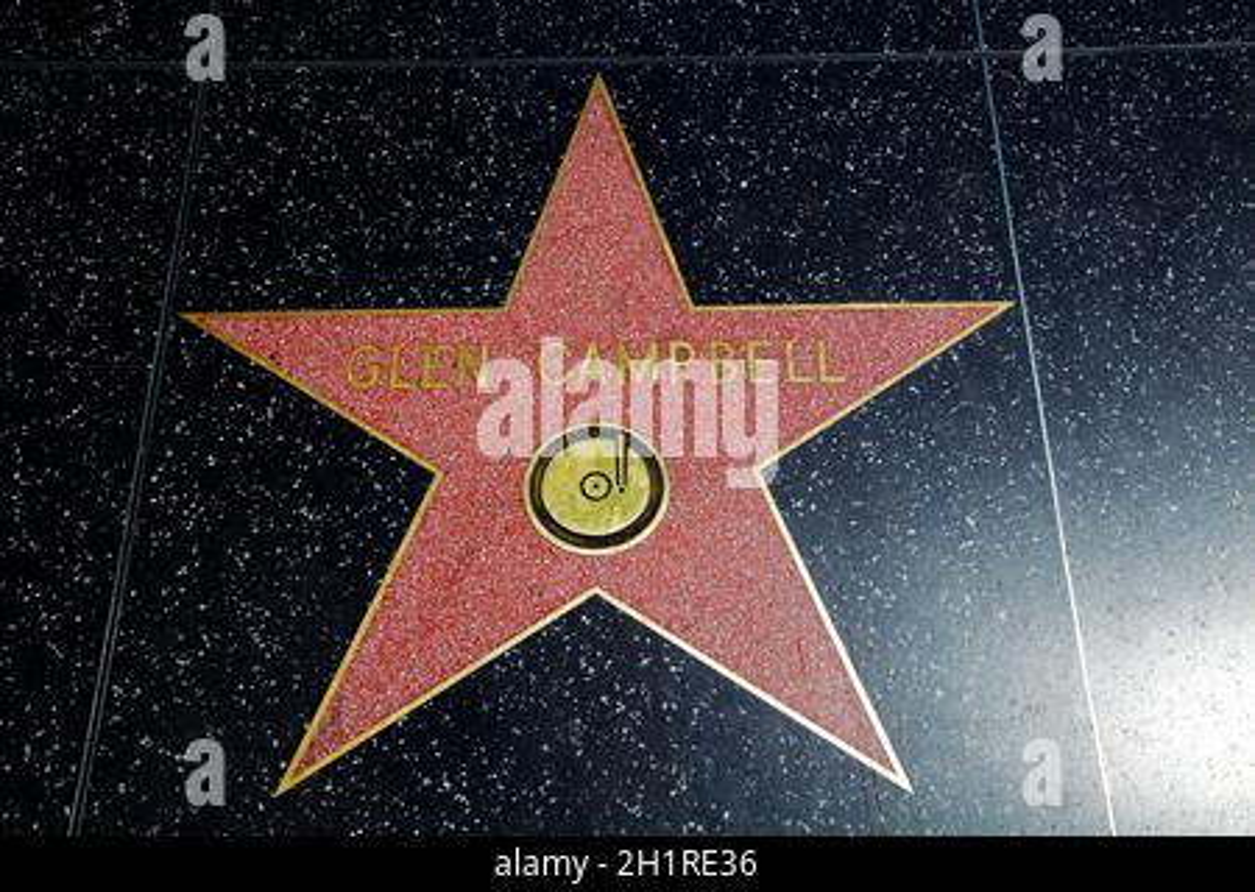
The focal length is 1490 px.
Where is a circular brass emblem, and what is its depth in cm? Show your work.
Pixel: (595, 489)
Edge pixels: (525, 494), (665, 486)
Span in pixels = √((665 - 525)² + (494 - 486)²) = 140 px
Actual span ≈ 14.6 cm
Distance from the camera = focal length × actual span / span in pixels = 1490 × 14.6 / 140 = 155.4 cm
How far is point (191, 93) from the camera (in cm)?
175.9
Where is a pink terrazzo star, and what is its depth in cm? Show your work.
Pixel: (483, 503)
Edge pixels: (193, 319), (997, 313)
Span in pixels = √((997 - 193)² + (319 - 313)²) = 804 px
Actual span ≈ 83.3 cm
Distance from the camera = focal length × actual span / span in pixels = 1490 × 83.3 / 804 = 154.4 cm
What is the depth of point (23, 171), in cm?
172.1
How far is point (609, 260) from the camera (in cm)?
163.9
